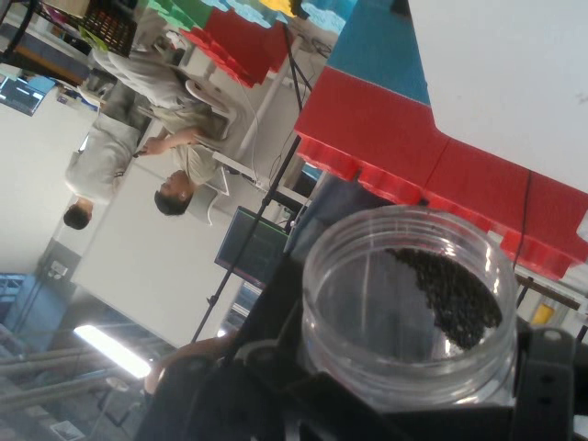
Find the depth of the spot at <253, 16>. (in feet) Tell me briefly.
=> Its depth is about 4.7 feet.
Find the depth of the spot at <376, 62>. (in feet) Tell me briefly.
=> Its depth is about 3.5 feet.
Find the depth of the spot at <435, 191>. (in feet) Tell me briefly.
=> Its depth is about 3.3 feet.
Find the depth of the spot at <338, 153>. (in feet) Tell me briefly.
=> Its depth is about 3.6 feet.
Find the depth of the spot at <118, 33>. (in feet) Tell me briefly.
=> Its depth is about 5.5 feet.
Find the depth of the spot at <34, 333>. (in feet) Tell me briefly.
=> Its depth is about 16.9 feet.
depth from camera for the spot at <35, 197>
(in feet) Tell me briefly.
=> Close to 17.5 feet.
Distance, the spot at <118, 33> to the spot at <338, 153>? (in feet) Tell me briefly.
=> I'd say 3.1 feet.
